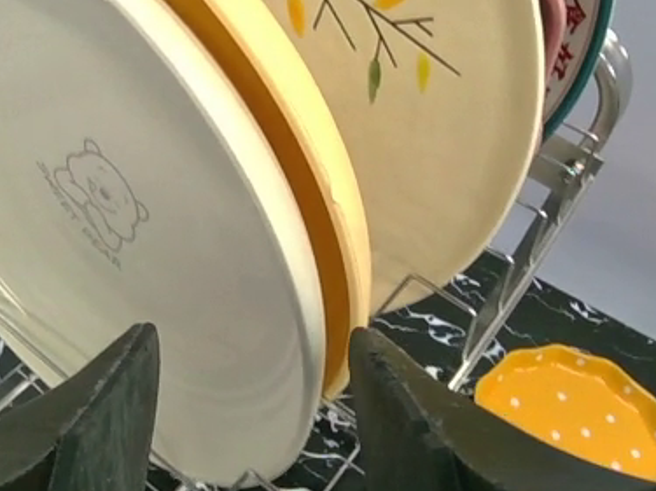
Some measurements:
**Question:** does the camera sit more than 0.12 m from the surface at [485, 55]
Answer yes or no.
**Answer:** yes

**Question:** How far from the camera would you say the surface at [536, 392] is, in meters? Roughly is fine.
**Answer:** The depth is 0.66 m.

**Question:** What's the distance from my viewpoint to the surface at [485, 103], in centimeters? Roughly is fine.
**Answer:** 21 cm.

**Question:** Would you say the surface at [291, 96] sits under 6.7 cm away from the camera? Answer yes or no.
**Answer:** no

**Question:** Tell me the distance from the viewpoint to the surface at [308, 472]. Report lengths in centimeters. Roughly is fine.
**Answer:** 58 cm, roughly.

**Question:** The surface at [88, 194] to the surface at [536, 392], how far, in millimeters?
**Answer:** Around 542 mm, point to point.

